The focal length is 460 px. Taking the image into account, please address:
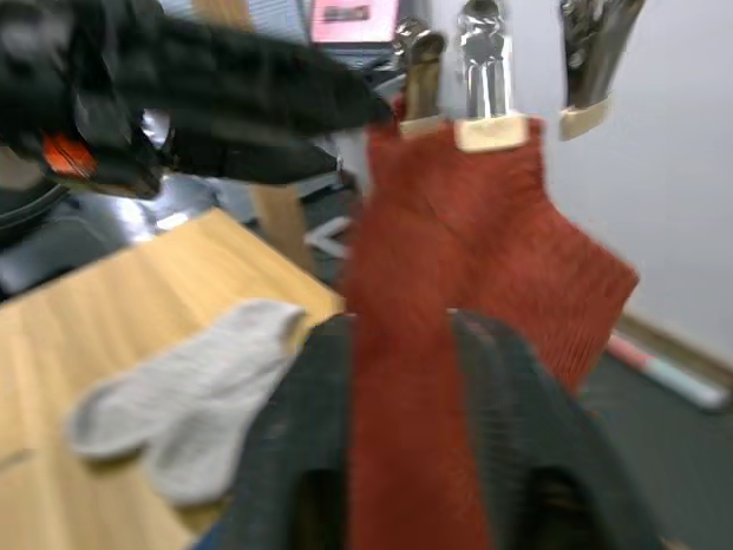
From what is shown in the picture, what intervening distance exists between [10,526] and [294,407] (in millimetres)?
330

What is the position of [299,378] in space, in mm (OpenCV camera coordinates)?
(-11, 17, 76)

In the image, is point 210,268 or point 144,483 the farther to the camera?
point 210,268

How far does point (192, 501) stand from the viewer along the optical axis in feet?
0.878

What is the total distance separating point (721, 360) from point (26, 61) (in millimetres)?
1317

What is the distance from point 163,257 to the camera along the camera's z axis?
0.549m

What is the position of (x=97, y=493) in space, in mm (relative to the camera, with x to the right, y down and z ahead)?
(-174, 141, 295)

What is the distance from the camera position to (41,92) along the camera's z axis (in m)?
0.126

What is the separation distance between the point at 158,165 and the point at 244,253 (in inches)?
14.19

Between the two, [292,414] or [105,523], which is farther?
[105,523]

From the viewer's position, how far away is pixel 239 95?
123 mm

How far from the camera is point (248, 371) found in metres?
0.354

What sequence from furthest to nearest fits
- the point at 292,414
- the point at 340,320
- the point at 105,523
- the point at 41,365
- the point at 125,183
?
the point at 41,365
the point at 105,523
the point at 125,183
the point at 340,320
the point at 292,414

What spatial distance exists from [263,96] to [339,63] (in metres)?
0.022

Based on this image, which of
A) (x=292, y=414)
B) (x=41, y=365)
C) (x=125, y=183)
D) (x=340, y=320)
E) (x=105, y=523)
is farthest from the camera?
(x=41, y=365)

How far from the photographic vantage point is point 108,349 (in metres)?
0.416

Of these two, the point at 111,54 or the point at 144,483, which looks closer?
the point at 111,54

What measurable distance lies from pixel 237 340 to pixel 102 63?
11.29 inches

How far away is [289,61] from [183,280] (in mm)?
418

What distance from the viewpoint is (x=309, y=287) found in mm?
445

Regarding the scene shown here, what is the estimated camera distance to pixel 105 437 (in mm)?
317

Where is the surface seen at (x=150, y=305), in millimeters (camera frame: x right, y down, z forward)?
(-219, 31, 468)

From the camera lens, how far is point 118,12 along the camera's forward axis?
0.118 meters
